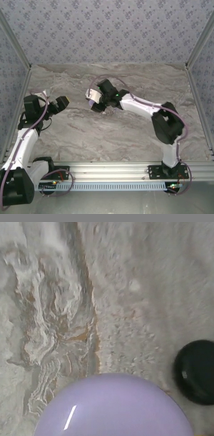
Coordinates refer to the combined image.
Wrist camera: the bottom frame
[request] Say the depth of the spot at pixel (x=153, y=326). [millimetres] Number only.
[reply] 225
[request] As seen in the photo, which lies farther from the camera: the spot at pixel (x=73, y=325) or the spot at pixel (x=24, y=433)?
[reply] spot at pixel (x=73, y=325)
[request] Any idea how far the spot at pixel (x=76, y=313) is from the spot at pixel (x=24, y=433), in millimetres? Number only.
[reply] 96
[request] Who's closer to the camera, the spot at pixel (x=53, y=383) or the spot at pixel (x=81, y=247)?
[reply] spot at pixel (x=53, y=383)
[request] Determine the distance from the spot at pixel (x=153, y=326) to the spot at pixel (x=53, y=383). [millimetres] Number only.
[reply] 90
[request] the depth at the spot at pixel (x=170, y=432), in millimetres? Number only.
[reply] 74
